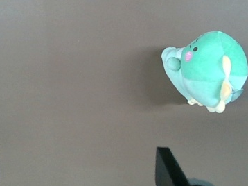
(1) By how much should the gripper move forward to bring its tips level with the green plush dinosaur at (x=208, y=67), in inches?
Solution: 10.0 inches.
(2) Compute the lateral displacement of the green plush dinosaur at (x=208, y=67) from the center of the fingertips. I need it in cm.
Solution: Right: 18.6 centimeters.
